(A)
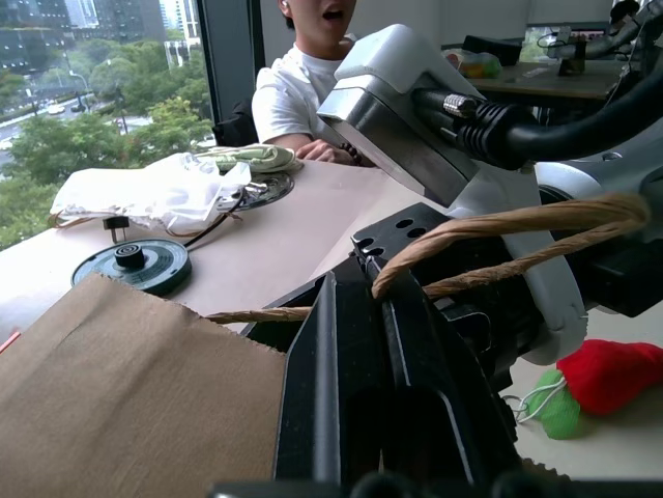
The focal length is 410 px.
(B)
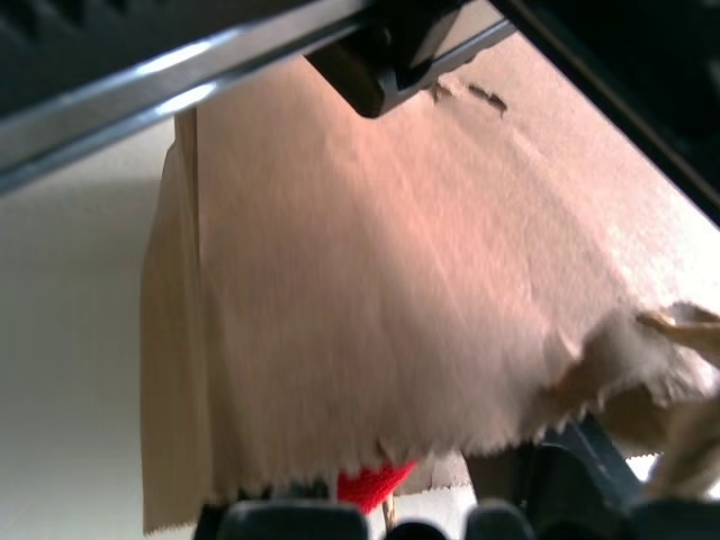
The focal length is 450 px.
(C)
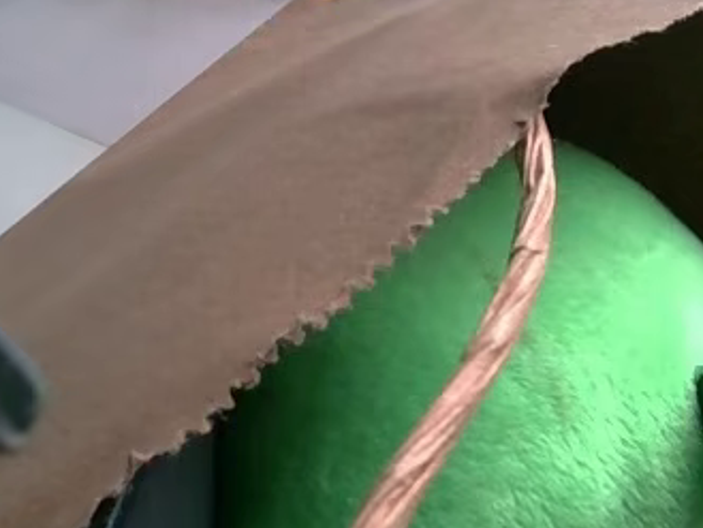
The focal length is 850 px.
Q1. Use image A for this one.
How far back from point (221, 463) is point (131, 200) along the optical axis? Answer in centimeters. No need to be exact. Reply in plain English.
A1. Something like 49cm.

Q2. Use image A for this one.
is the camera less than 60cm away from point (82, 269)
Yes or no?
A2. Yes

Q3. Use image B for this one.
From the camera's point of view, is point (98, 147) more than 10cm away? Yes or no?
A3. No

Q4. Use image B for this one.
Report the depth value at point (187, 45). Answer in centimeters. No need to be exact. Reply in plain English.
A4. Point (187, 45) sits about 6cm away.

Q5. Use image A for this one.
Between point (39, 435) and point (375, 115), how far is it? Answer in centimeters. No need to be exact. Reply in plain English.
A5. Close to 10cm.

